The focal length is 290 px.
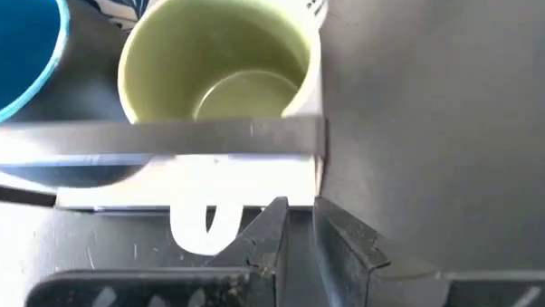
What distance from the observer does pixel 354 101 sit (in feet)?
0.85

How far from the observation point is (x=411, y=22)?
0.28 metres

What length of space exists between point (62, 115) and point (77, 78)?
18 mm

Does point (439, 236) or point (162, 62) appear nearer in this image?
point (162, 62)

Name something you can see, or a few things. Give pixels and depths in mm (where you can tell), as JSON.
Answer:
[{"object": "blue mug", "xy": [18, 56], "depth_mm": 161}, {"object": "olive green mug", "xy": [222, 69]}]

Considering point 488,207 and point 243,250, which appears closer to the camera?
point 243,250

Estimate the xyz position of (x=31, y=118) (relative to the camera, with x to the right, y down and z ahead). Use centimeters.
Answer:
(-10.0, -1.5, 12.1)

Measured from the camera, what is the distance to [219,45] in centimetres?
18.2

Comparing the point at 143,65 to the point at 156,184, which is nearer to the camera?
the point at 143,65

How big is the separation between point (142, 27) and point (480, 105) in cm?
26.0

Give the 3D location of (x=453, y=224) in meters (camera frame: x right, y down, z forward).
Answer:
(0.137, 0.054, 0.220)

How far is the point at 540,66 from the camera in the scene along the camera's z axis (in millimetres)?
247

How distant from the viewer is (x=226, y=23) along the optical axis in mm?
166

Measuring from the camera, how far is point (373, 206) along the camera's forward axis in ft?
0.76

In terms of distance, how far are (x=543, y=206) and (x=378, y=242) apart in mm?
230

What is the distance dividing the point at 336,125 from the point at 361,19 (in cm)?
11.3

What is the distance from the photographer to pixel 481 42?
0.26 metres

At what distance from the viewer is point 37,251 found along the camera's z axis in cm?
25.8
